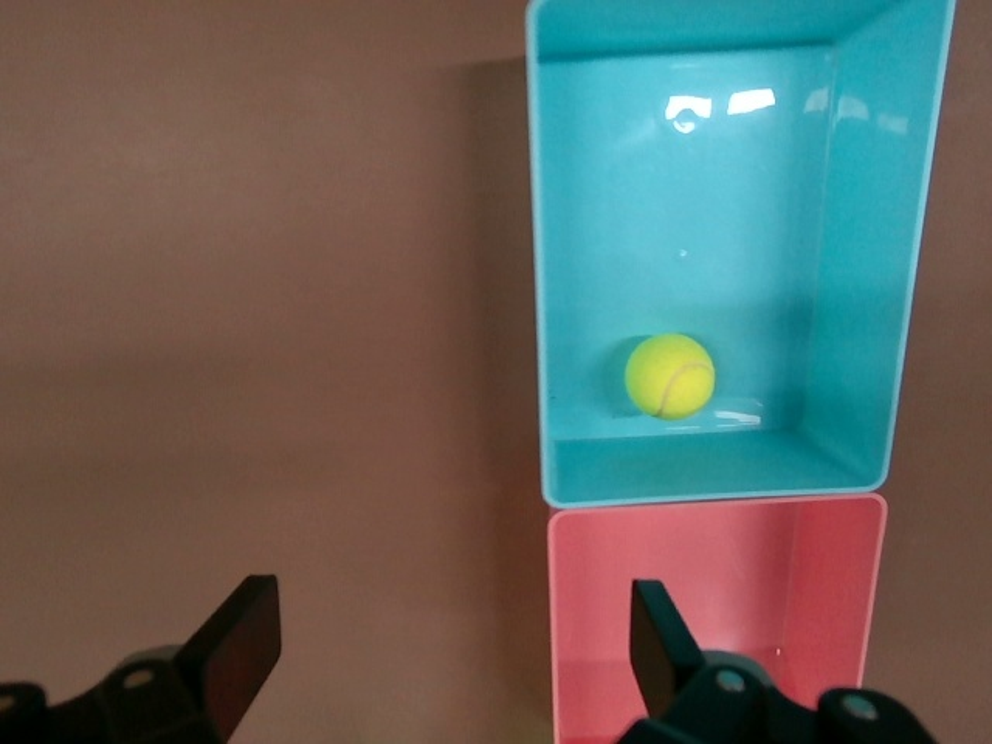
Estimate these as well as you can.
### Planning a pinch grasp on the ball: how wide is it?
0.065 m

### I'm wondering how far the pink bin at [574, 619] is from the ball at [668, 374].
0.260 m

